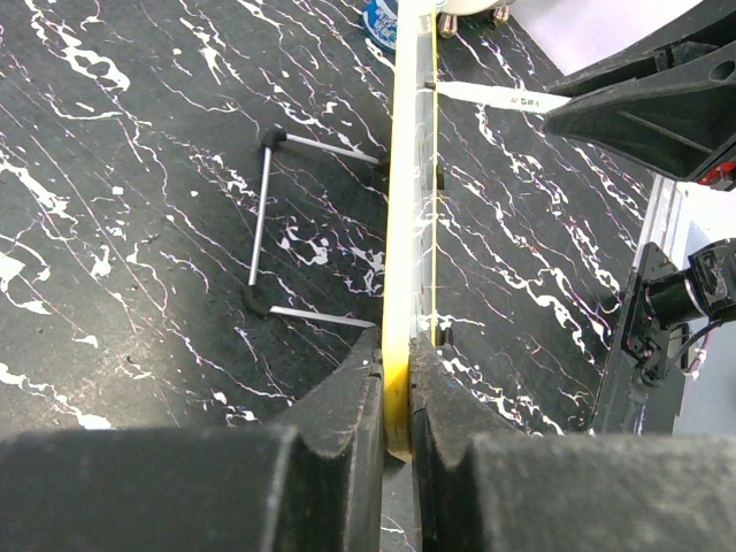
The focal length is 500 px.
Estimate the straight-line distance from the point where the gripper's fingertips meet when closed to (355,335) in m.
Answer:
0.24

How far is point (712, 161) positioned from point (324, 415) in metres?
0.23

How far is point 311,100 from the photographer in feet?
1.49

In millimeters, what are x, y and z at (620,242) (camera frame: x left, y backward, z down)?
(-335, -633, -45)

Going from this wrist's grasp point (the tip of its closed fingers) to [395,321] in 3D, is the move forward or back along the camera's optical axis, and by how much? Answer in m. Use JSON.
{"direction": "back", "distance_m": 0.025}

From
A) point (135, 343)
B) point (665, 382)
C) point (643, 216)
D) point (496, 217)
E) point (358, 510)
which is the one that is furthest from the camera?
point (643, 216)

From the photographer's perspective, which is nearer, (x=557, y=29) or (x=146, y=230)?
(x=146, y=230)

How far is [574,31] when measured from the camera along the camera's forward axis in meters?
0.69

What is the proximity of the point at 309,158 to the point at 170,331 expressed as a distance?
0.19 metres

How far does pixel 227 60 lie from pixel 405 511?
385 mm

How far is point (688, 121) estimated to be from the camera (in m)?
0.22

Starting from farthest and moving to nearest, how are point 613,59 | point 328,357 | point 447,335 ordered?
point 447,335 → point 328,357 → point 613,59

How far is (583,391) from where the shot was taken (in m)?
0.50

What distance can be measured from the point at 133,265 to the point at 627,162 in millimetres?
688

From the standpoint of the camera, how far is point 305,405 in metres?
0.09

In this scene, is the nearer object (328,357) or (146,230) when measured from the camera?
(146,230)

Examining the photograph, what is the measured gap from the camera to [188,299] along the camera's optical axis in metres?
0.34

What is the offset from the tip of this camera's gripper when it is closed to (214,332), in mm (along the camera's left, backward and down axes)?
(110, -190, 19)

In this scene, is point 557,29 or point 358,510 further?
point 557,29

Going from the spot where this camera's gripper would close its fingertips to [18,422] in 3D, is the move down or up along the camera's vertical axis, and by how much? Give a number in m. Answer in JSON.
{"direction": "down", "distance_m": 0.058}

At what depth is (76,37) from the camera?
1.197 ft

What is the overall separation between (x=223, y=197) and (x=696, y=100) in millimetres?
303

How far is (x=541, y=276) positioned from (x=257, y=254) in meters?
0.31

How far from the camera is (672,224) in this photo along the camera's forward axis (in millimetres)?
723

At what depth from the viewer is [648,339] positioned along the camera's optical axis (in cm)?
56.6

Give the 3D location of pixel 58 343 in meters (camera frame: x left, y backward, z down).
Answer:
(0.176, -0.294, 0.039)

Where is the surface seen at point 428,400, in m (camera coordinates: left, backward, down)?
(-0.011, -0.090, 0.023)
